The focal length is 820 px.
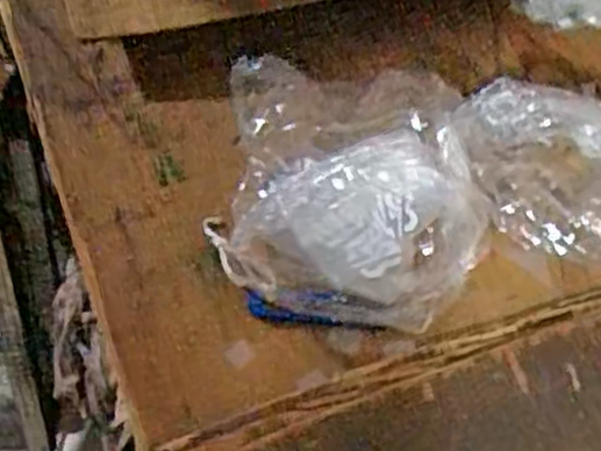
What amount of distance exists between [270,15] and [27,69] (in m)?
0.22

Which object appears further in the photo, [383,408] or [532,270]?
[532,270]

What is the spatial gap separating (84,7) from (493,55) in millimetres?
384

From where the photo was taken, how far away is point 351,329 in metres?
0.65

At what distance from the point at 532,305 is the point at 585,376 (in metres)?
0.08

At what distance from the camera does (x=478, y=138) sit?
68.0 cm

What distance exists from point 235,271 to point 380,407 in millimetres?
152

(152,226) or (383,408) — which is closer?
(383,408)

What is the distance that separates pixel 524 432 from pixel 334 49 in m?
0.38

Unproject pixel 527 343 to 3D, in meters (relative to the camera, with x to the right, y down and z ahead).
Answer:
(0.168, 0.088, 0.635)

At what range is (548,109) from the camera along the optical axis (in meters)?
0.66

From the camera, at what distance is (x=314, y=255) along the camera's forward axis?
67.5 cm

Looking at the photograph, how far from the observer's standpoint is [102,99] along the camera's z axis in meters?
0.70

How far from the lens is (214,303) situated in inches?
25.74

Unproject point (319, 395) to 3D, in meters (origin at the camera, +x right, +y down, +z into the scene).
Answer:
(0.013, 0.124, 0.609)

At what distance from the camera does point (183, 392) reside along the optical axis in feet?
2.07

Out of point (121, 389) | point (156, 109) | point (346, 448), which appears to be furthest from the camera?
point (156, 109)

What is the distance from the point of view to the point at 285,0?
731 mm

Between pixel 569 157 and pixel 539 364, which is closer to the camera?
pixel 539 364

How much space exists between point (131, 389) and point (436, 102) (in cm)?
33.3

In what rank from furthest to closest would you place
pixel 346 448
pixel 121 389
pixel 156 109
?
pixel 156 109
pixel 121 389
pixel 346 448

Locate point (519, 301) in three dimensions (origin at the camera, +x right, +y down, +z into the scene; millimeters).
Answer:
(177, 62, 691)

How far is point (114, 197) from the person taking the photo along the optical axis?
2.241 ft
